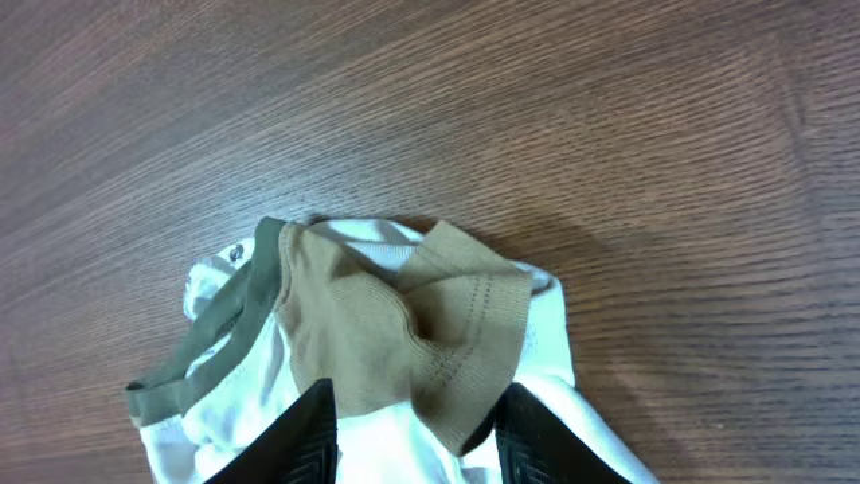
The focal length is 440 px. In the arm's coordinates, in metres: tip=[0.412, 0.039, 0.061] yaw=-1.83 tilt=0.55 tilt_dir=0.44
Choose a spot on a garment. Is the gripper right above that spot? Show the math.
Garment: at (192, 441)
Spot straight below the gripper: (498, 332)
Gap right in the picture ≈ -0.151 m
Gap up in the picture ≈ -0.068 m
Picture right, in the arm's axes = (cos(yaw), sin(yaw)) = (cos(-1.83), sin(-1.83)) = (-0.256, -0.967)
Picture up, in the arm's axes = (-sin(yaw), cos(yaw)) = (0.967, -0.256)
Move = gap right * picture right + gap up * picture up = -0.151 * (-0.256, -0.967) + (-0.068) * (0.967, -0.256) = (-0.027, 0.163) m
New position = tip + move = (0.412, 0.039) + (-0.027, 0.163) = (0.385, 0.202) m
Distance to move = sqrt((-0.027)^2 + 0.163^2) = 0.165 m
Lined up (within 0.02 m)? 0.165 >= 0.02, so no
